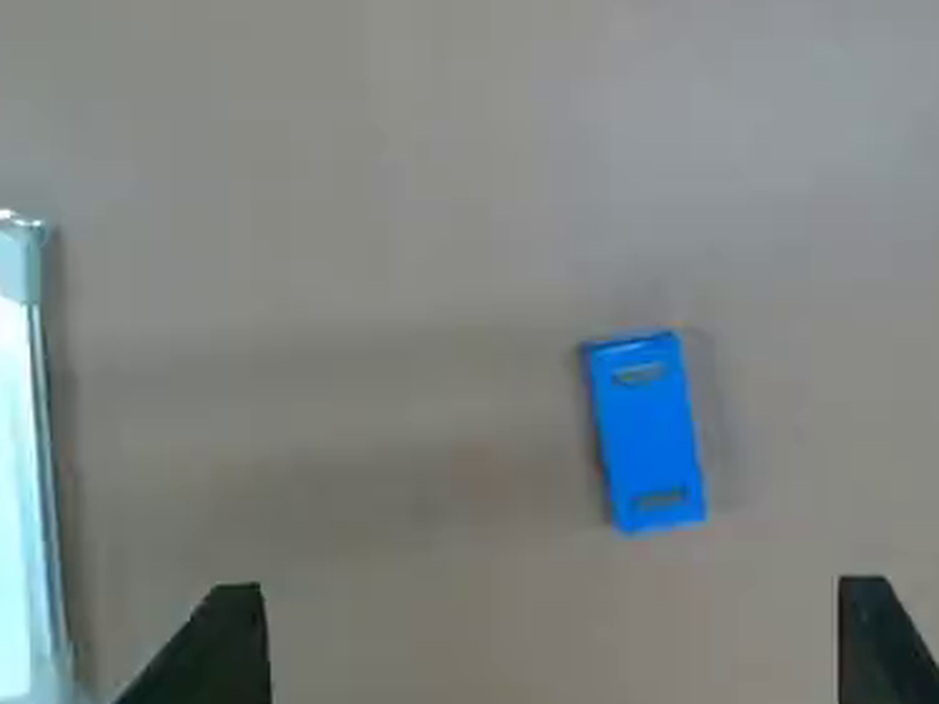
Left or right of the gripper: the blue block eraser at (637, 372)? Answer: right
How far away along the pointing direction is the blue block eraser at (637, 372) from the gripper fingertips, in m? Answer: 0.39 m
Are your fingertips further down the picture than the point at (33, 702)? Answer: no
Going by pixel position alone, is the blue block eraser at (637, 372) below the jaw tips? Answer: no
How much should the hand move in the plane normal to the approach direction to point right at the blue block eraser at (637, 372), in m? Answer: right by 0.02 m, down by 0.06 m
